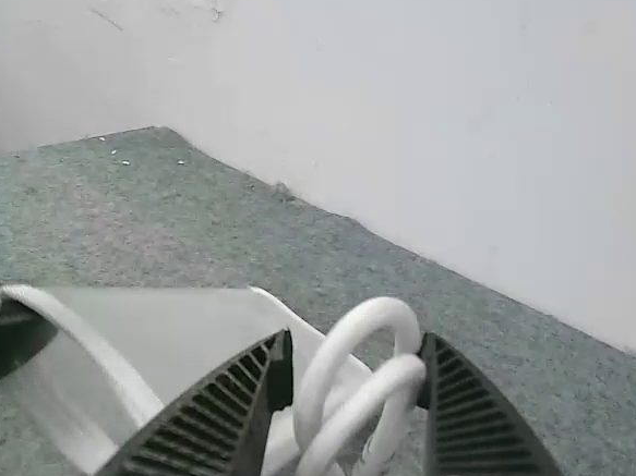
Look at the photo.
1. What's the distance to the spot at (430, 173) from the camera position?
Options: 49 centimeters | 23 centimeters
49 centimeters
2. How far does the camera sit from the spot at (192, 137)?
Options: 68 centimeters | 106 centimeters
68 centimeters
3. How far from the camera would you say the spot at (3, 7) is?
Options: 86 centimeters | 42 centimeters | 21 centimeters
86 centimeters
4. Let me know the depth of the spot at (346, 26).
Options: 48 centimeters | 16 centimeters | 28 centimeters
48 centimeters
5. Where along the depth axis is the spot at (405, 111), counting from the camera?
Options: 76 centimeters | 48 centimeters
48 centimeters
